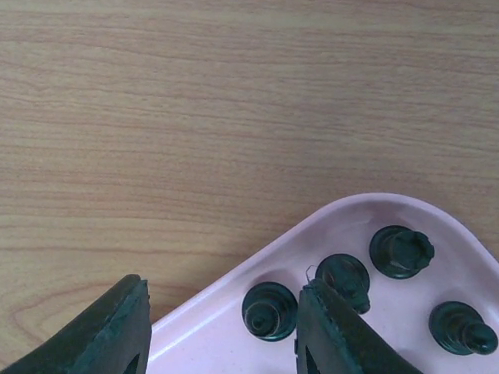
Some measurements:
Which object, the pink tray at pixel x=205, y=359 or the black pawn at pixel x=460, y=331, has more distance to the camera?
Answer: pink tray
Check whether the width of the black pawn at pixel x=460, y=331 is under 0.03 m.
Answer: yes
